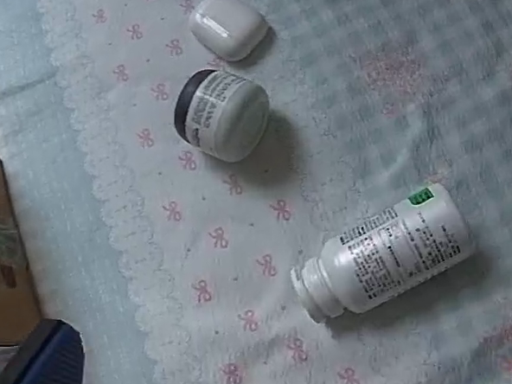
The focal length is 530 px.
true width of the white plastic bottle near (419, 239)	1.9 in
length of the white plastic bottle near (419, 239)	4.2 in
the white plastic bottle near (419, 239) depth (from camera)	11.6 in
